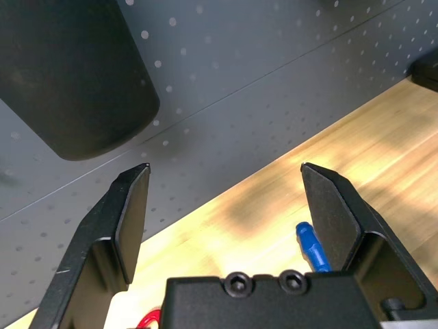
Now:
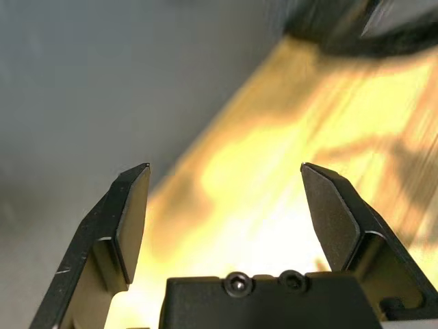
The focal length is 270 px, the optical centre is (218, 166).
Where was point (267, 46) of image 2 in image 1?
[386, 81]
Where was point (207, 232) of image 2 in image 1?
[292, 218]
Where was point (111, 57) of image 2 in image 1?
[269, 56]
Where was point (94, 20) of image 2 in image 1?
[271, 28]
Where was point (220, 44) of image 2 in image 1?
[348, 68]
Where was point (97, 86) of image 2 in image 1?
[253, 75]
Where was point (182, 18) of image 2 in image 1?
[327, 40]
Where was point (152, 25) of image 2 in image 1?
[304, 40]
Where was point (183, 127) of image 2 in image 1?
[294, 128]
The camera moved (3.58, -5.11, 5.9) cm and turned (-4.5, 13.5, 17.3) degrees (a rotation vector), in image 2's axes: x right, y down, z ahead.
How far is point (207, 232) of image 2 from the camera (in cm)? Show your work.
In image 1: (292, 218)
Lens distortion: small
Without the rotation = (292, 218) rotated by (4.5, -13.5, -17.3) degrees = (235, 181)
Disparity in y = 181 - 232 = -51 px
Pixels from centre = 181 - 166 = 15 px
Depth = (focal length * move down - pixels from centre * move ahead) / disparity = (270 * (-5.11) - 15 * 5.9) / (-51) = (-1379.7 - 88.5) / (-51) = -1468.2 / (-51) = 28.8 cm
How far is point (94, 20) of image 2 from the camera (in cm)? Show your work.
In image 1: (271, 28)
Lens distortion: small
Without the rotation = (271, 28) rotated by (4.5, -13.5, -17.3) degrees = (160, 0)
Disparity in x = 160 - 94 = 66 px
Pixels from centre = 160 - 218 = -58 px
Depth = (focal length * move right - pixels from centre * move ahead) / disparity = (270 * 3.58 - (-58) * 5.9) / 66 = (966.6 - (-342.2)) / 66 = 1308.8 / 66 = 19.8 cm
